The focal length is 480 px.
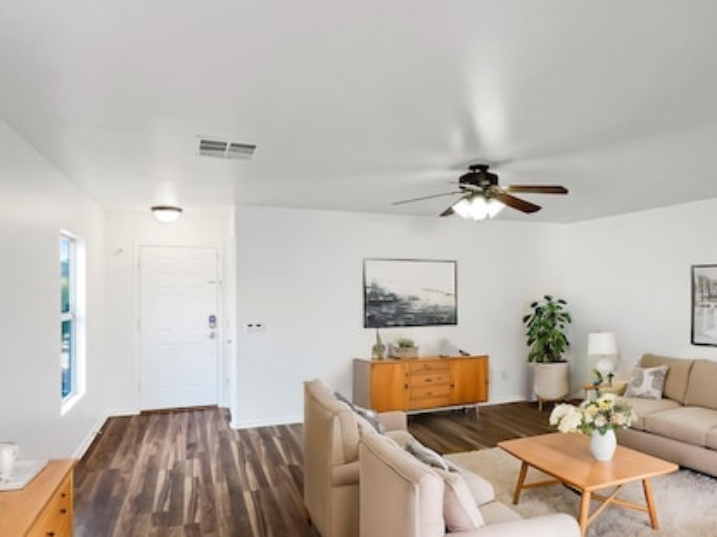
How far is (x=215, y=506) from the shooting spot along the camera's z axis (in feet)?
10.6

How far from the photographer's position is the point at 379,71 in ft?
7.39

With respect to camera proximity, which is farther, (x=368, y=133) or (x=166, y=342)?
(x=166, y=342)

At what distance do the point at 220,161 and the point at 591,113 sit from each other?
8.03ft

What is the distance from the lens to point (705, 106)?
2603mm

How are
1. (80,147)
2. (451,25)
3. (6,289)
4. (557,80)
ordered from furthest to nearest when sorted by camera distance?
(80,147) > (6,289) > (557,80) > (451,25)

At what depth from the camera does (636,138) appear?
3.15 m

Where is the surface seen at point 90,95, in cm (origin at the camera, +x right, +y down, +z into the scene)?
(-131, -83, 250)

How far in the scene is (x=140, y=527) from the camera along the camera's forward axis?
2942 millimetres

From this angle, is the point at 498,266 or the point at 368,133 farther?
the point at 498,266

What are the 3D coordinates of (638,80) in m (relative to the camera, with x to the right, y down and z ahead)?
(1.28, -0.85, 2.31)

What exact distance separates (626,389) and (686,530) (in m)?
2.07

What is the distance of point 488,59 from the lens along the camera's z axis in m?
2.14

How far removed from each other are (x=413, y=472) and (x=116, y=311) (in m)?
5.04

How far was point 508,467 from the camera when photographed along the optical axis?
3.93m

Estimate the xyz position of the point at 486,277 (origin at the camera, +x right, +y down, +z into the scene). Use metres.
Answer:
(1.70, 0.14, 6.42)

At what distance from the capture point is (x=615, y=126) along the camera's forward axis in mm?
2927

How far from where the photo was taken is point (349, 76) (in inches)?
90.6

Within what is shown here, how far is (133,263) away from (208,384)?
5.67 feet

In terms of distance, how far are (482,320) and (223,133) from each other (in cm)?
438

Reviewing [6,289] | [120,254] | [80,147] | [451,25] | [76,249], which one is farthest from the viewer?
[120,254]

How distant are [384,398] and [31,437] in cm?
328

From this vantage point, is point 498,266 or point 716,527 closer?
point 716,527
